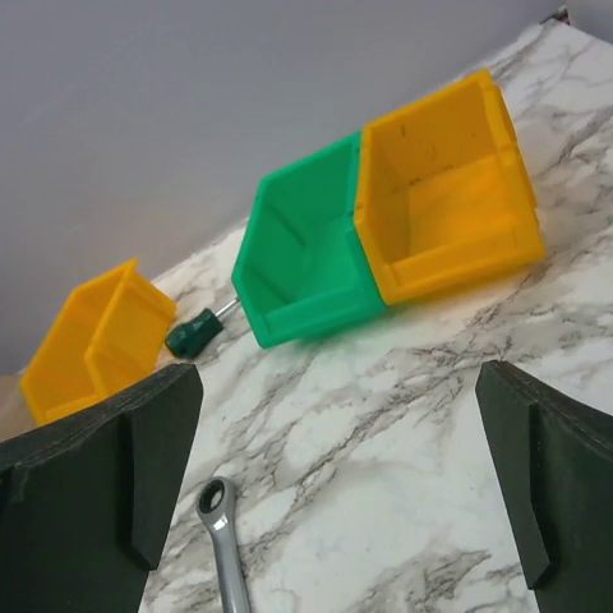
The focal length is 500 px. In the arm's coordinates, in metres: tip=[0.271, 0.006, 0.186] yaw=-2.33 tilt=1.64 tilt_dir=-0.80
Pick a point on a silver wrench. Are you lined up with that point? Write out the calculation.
Silver wrench: at (219, 494)
Where the gripper would land, going straight down: (523, 552)
Gap right in the picture ≈ -0.221 m
Gap up in the picture ≈ 0.082 m
Picture right, in the arm's axes = (cos(yaw), sin(yaw)) = (cos(-2.33), sin(-2.33)) = (-0.688, -0.725)
Picture up, in the arm's axes = (-sin(yaw), cos(yaw)) = (0.725, -0.688)
Move = gap right * picture right + gap up * picture up = -0.221 * (-0.688, -0.725) + 0.082 * (0.725, -0.688) = (0.211, 0.104) m
Goal = tip + move = (0.271, 0.006) + (0.211, 0.104) = (0.482, 0.110) m
Distance to move = sqrt(0.211^2 + 0.104^2) = 0.235 m
Lined up (within 0.02 m)? 0.235 >= 0.02, so no
